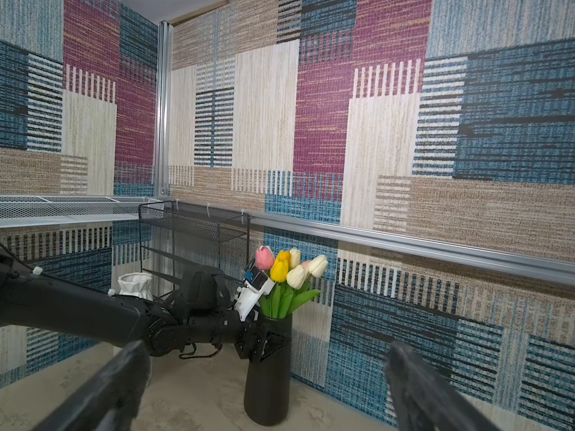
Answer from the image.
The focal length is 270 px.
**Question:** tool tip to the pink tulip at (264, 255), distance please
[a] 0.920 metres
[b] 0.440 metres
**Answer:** [b] 0.440 metres

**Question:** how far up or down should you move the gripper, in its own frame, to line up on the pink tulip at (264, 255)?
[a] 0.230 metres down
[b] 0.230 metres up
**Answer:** [a] 0.230 metres down

